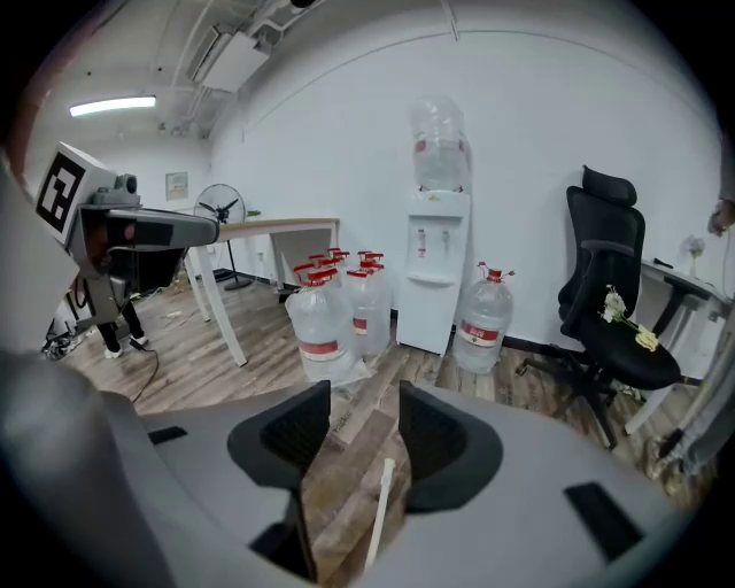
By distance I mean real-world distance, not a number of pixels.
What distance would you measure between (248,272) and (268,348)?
196.9 centimetres

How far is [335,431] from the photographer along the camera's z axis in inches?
21.39

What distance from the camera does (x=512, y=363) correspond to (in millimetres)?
787

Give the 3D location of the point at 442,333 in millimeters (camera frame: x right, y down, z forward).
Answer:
(398, 184, 852)

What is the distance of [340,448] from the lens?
0.483 meters

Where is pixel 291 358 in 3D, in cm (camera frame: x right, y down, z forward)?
(-42.1, 34.1, 90.3)

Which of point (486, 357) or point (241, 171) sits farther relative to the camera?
point (241, 171)

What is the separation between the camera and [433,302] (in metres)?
0.821

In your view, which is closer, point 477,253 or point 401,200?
point 477,253

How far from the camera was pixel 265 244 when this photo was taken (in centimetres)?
185.8

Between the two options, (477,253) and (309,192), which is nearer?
(477,253)

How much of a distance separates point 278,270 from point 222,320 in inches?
48.07

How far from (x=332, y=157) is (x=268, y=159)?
943mm

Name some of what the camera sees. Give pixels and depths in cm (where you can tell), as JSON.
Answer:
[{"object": "black office chair", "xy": [600, 269]}, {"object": "light wooden table", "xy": [287, 225], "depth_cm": 91.2}, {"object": "white water dispenser", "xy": [436, 286]}]

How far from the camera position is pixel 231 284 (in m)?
2.179

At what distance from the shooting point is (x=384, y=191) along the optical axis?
0.989 m

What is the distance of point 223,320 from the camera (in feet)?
2.329

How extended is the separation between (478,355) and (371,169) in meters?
1.254
